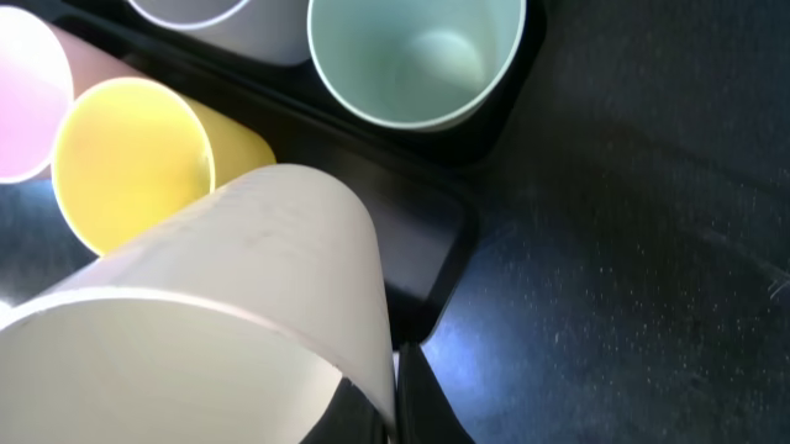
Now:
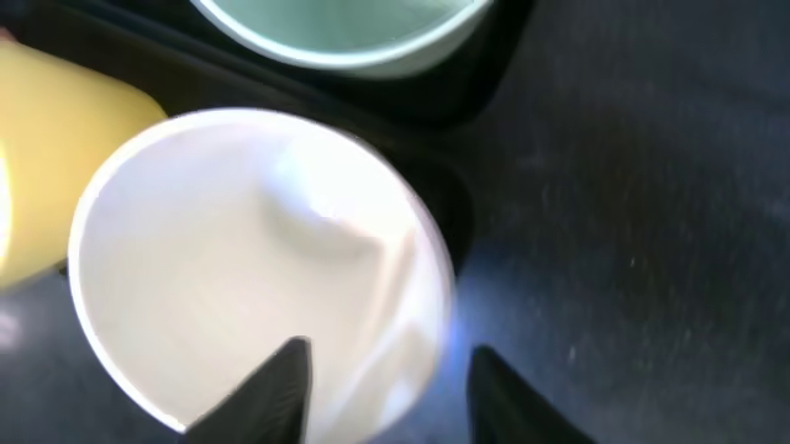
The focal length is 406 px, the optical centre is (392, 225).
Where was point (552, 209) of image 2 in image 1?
[541, 227]
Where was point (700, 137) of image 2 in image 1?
[648, 180]
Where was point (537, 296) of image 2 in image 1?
[530, 292]
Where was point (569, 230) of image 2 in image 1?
[553, 243]
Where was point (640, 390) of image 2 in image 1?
[609, 372]
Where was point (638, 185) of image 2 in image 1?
[604, 213]
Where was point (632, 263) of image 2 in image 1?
[601, 270]
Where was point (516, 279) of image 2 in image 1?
[514, 278]
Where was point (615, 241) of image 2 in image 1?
[588, 253]
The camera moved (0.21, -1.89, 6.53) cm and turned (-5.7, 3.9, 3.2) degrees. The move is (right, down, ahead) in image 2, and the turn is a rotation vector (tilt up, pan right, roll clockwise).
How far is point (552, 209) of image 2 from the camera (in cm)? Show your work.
Same point in image 1: (541, 227)
Lens distortion: small
Without the rotation = (541, 227) rotated by (5.7, -3.9, -3.2) degrees = (510, 179)
Parallax in x = 510 − 552 = -42 px
Pixels from centre = 510 − 392 = 118 px
Depth = (focal length × move right − pixels from centre × move ahead) ÷ parallax = (406 × 0.21 − 118 × 6.53) ÷ (-42) = (85.26 − 770.54) ÷ (-42) = -685.28 ÷ (-42) = 16.3 cm
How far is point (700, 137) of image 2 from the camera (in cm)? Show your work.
Same point in image 1: (648, 180)
Lens distortion: small
Without the rotation = (648, 180) rotated by (5.7, -3.9, -3.2) degrees = (611, 128)
Parallax in x = 611 − 700 = -89 px
Pixels from centre = 611 − 392 = 219 px
Depth = (focal length × move right − pixels from centre × move ahead) ÷ parallax = (406 × 0.21 − 219 × 6.53) ÷ (-89) = (85.26 − 1430.07) ÷ (-89) = -1344.81 ÷ (-89) = 15.1 cm
